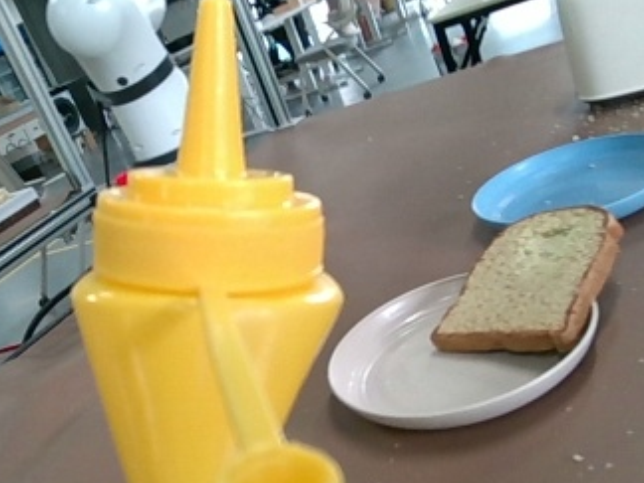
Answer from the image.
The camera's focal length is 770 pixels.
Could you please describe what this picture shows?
A yellow squeeze bottle stands in the foreground on a brown table, with a slice of bread on a white plate, a blue plate behind it, and a white robot arm in the background.

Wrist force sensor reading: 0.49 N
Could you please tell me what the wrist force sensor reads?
It reads 0.49 N.

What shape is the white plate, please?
The white plate is round.

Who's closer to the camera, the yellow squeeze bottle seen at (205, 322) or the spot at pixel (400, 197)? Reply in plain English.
The yellow squeeze bottle seen at (205, 322) is the nearer one.

